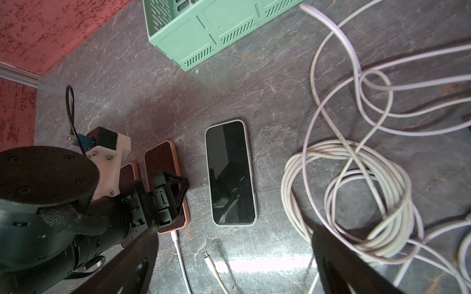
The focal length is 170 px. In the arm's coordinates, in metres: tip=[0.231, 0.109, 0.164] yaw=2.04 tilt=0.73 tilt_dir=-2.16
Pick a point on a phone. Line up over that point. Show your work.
Phone: at (228, 151)
Going straight down, the gripper lands at: (277, 200)
Gap right in the picture ≈ -0.074 m
Gap up in the picture ≈ 0.067 m
Picture right, in the arm's axes = (cos(yaw), sin(yaw)) = (cos(2.04), sin(2.04)) = (-0.452, 0.892)
Picture up, in the arm's axes = (-sin(yaw), cos(yaw)) = (-0.892, -0.452)
Move = gap right × picture right + gap up × picture up = -0.074 × (-0.452, 0.892) + 0.067 × (-0.892, -0.452) = (-0.026, -0.096) m
New position = tip + move = (0.231, 0.109) + (-0.026, -0.096) = (0.205, 0.013) m
Distance to move = √((-0.026)² + (-0.096)²) = 0.099 m
Lined up before moving (within 0.02 m)? 0.099 ≥ 0.02, so no
